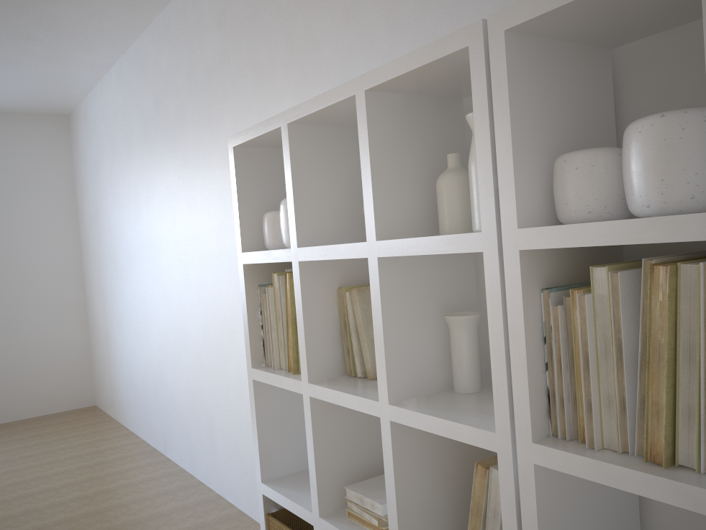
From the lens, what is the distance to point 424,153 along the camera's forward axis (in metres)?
1.67

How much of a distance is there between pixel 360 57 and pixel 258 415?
4.22 ft

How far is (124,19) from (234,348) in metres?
2.10

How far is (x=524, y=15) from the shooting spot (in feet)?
3.78

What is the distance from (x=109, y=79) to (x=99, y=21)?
105cm

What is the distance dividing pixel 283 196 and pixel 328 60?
52 centimetres

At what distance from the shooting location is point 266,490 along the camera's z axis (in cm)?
223

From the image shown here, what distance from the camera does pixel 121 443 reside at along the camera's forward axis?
4.78m

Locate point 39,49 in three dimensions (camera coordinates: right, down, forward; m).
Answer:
(-2.06, -1.41, 4.18)

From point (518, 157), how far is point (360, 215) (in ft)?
2.88

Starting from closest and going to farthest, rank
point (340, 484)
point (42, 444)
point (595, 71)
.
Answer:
1. point (595, 71)
2. point (340, 484)
3. point (42, 444)

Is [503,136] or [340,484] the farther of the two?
[340,484]

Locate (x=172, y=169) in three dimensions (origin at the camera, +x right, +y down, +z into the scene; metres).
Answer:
(-1.07, -0.57, 3.79)

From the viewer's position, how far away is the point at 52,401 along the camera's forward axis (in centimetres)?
593

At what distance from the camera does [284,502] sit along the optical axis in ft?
6.94

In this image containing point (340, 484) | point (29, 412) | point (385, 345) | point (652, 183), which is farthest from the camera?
point (29, 412)

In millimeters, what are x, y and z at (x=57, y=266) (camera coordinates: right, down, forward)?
(-2781, 17, 5988)

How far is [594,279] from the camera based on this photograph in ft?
3.74

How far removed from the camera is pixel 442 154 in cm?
170

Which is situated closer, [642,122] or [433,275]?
[642,122]

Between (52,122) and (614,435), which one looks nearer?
(614,435)

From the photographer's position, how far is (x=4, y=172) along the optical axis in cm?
576

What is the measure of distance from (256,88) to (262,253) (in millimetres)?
1027
